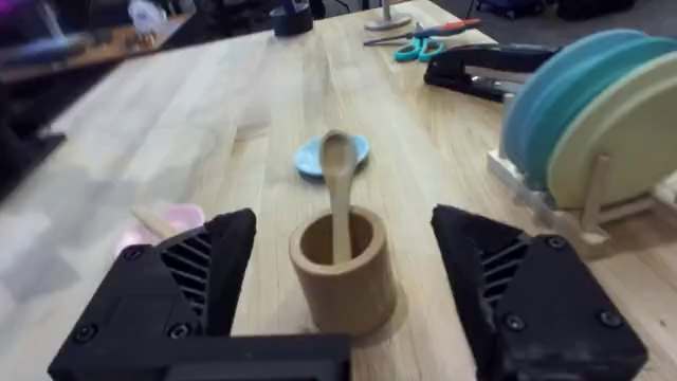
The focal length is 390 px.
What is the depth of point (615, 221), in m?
0.26
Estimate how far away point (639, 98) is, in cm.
19.5
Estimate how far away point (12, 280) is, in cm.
35.3
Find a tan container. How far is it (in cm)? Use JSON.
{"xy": [341, 272], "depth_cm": 20.2}
